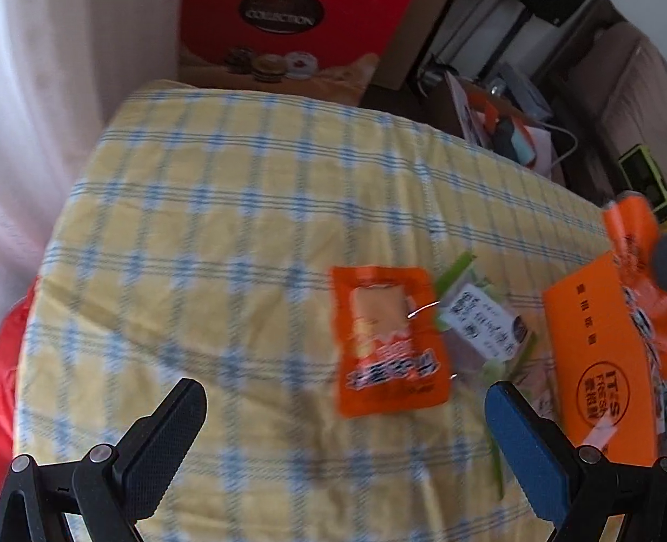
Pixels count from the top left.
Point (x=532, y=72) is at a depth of 0.795 metres.
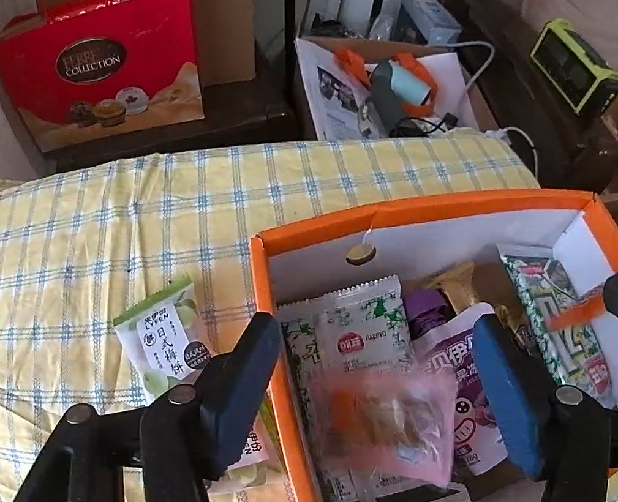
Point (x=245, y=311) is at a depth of 0.250 metres.
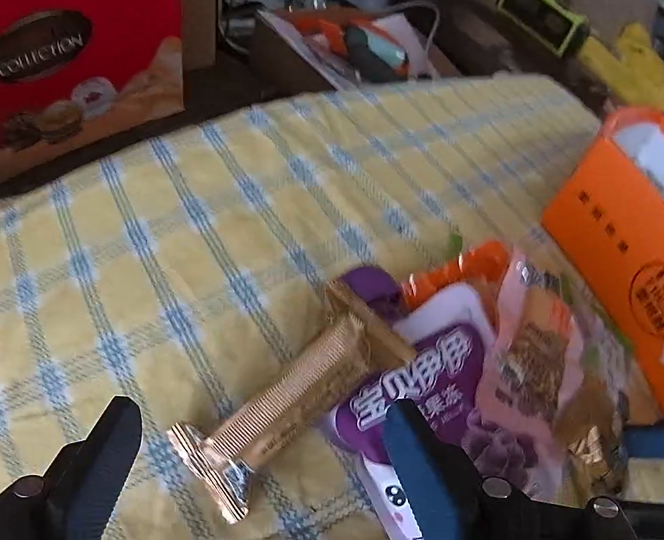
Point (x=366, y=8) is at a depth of 0.769 metres.
